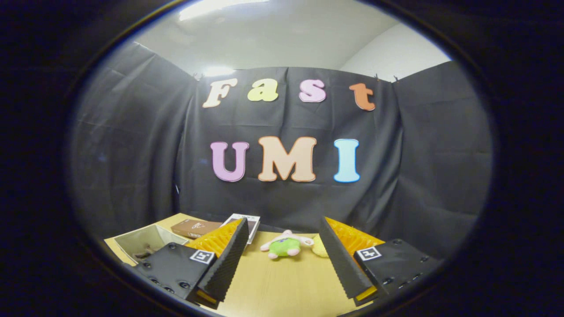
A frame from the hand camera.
Of the black cloth wall @ (286, 202) and the white-edged card @ (252, 223), nearest the camera position is the white-edged card.
The brown flat box @ (194, 228) lies at roughly 22.3 inches from the camera.
Seen from the camera, of the surface at (328, 75) and the surface at (408, 175) the further one is the surface at (328, 75).
When the surface at (372, 259) and the surface at (195, 95) are compared by camera distance, the farther is the surface at (195, 95).
